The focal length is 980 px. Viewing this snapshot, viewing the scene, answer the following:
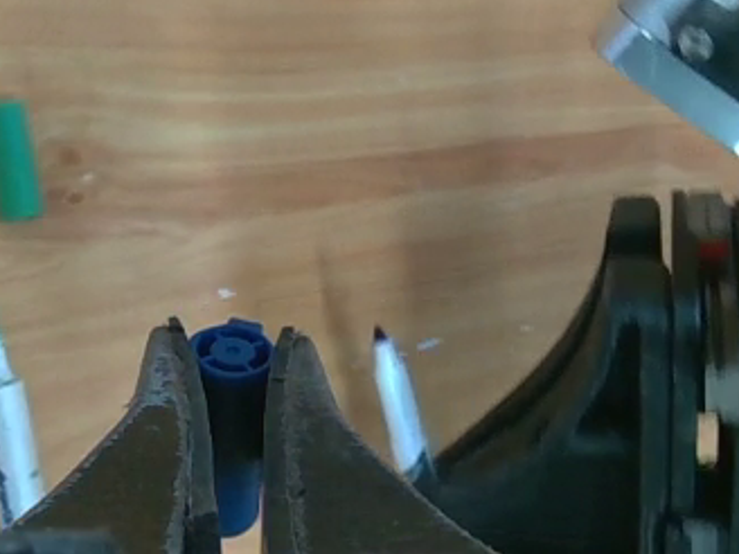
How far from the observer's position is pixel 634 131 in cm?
35.5

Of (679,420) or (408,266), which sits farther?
(408,266)

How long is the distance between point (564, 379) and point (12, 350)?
139 mm

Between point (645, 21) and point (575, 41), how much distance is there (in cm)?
15.7

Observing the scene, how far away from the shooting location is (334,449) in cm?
9.9

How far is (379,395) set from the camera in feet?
0.99

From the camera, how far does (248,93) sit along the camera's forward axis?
282mm

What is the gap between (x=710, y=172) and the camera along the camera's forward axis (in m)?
0.37

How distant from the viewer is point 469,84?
320 mm

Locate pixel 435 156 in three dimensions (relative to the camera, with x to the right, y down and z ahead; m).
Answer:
(0.020, -0.039, 0.314)

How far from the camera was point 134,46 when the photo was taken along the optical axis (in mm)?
265

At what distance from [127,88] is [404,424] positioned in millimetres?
127

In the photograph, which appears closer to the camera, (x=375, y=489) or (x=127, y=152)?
(x=375, y=489)

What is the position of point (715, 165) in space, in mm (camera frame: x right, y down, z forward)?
(126, -41, 374)

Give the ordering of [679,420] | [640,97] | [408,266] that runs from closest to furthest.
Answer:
[679,420], [408,266], [640,97]

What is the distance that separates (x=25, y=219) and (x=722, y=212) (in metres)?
0.17

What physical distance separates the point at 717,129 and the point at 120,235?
0.15m

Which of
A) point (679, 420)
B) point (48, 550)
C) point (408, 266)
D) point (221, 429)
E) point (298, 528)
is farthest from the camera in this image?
point (408, 266)

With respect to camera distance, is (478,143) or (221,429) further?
(478,143)

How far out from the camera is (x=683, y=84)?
0.625ft

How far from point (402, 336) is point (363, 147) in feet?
0.20

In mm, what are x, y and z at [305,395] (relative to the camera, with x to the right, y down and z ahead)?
(-8, 14, 115)

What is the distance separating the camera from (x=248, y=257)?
11.11 inches
